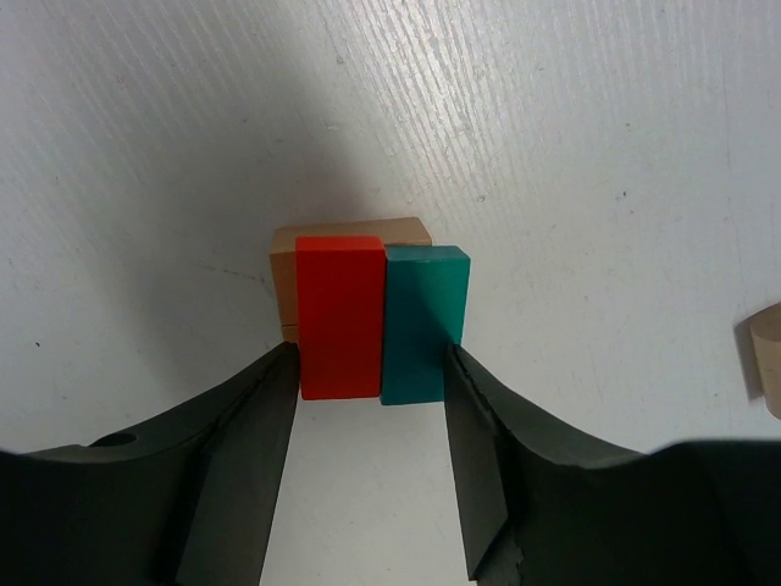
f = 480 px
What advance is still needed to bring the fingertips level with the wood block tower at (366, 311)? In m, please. 0.005 m
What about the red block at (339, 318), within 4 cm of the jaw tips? Yes
